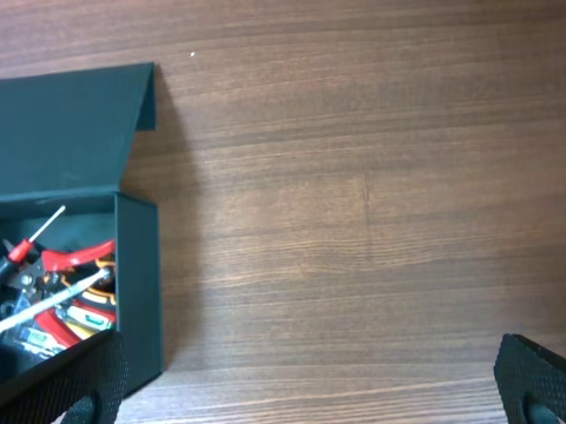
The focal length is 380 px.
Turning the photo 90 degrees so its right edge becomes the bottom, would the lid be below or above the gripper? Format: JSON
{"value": "above"}

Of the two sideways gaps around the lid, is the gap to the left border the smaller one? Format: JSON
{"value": "yes"}

